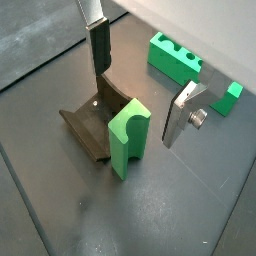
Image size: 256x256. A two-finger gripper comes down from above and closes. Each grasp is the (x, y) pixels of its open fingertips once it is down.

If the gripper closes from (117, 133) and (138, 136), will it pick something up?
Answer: No

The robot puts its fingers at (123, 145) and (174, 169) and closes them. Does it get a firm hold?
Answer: No

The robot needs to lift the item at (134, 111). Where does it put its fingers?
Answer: [[102, 130], [154, 140]]

